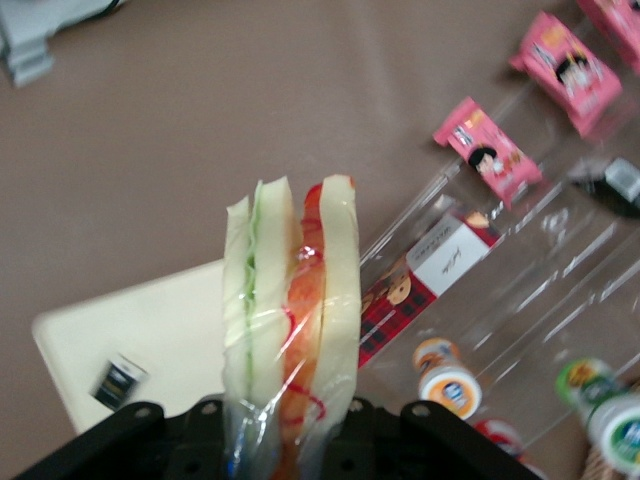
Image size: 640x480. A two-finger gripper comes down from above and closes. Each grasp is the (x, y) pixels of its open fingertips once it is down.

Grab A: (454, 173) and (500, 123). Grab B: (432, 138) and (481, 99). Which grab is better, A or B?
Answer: A

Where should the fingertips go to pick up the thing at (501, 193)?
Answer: [[461, 178], [506, 131]]

